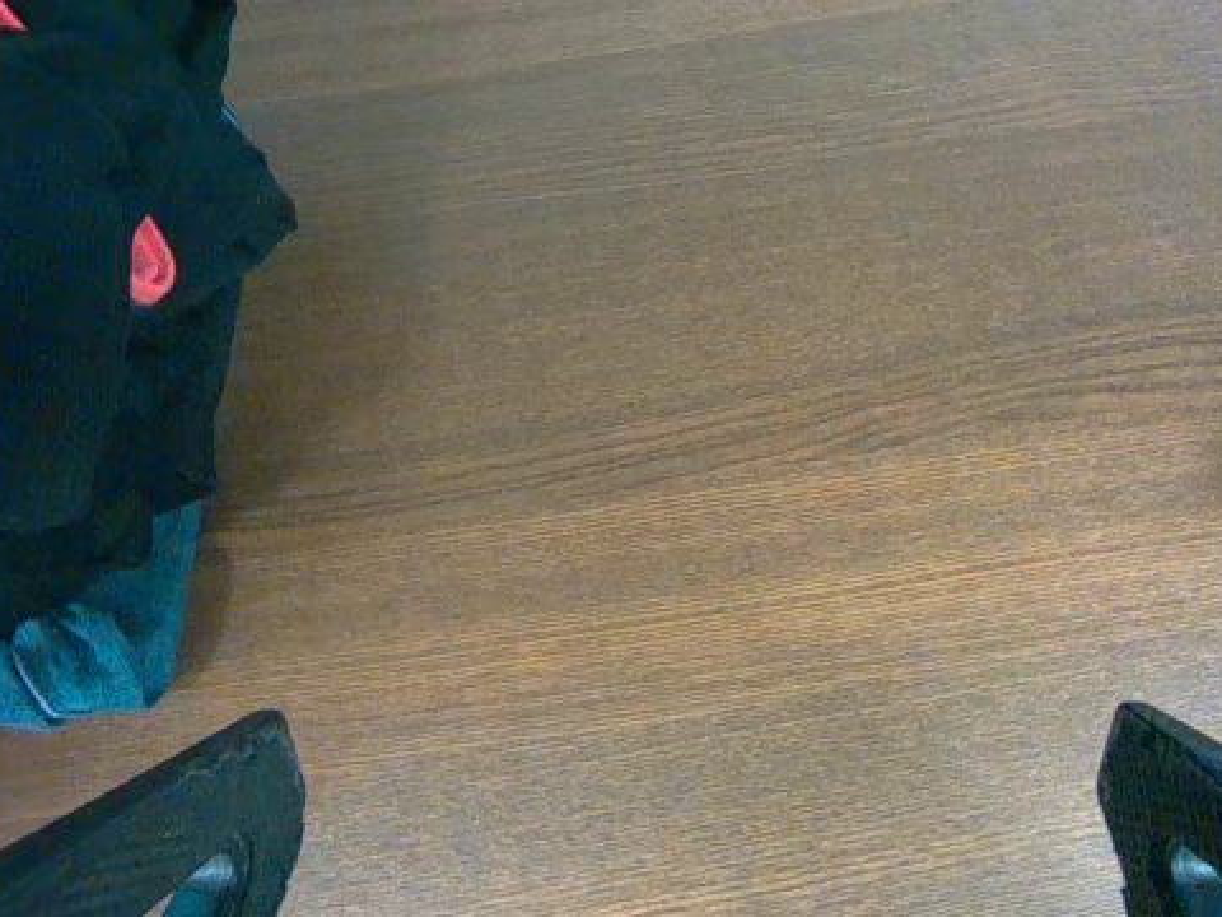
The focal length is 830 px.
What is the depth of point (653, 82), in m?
0.47
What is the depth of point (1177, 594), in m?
0.34
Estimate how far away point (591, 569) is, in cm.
35.7
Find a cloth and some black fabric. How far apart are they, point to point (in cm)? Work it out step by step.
Cloth: pixel (80, 666), depth ≈ 30.5 cm
Black fabric: pixel (62, 136), depth ≈ 27.9 cm
Difference in the image plane ≈ 18.8 cm
Depth difference = 30.5 − 27.9 = 2.6 cm
Distance = √(difference in the image plane² + depth difference²) = √(18.8² + 2.6²) = 19.0 cm
